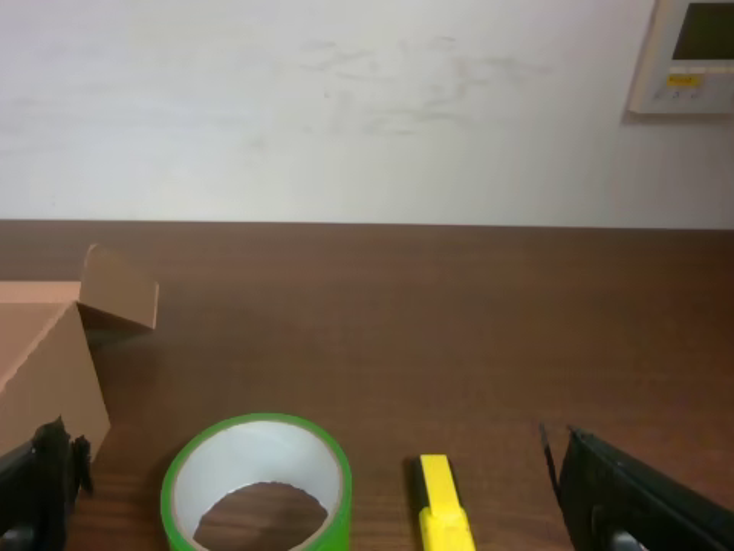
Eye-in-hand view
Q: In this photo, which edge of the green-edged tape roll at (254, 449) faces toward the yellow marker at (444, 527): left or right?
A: Right.
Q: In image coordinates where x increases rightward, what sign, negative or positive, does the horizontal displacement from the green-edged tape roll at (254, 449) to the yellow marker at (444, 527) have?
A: Positive.
